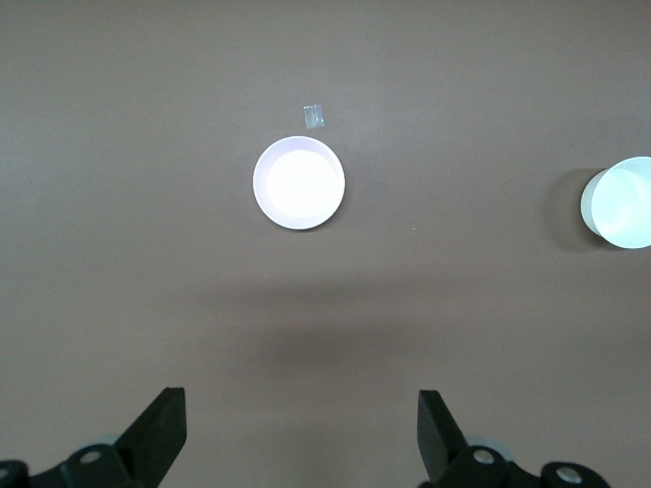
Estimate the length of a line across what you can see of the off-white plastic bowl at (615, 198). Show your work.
Real size ≈ 10.9 cm
Opposite edges: (615, 165), (615, 245)
Size in pixels = 245 - 165 = 80 px
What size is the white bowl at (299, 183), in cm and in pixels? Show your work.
Real size ≈ 12.5 cm
Opposite edges: (299, 136), (299, 229)
Size in pixels = 229 - 136 = 93 px
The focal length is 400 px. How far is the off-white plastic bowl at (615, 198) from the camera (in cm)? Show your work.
Depth = focal length · real size / size in pixels = 400 · 10.9 / 80 = 54.5 cm
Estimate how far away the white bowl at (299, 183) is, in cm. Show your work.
Depth = focal length · real size / size in pixels = 400 · 12.5 / 93 = 53.8 cm
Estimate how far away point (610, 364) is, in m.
0.582
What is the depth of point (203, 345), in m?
0.590
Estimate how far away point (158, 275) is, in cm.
57.5
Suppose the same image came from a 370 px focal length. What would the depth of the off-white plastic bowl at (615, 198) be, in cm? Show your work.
Depth = focal length · real size / size in pixels = 370 · 10.9 / 80 = 50.4 cm
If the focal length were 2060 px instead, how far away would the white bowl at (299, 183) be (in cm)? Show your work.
Depth = focal length · real size / size in pixels = 2060 · 12.5 / 93 = 276.9 cm
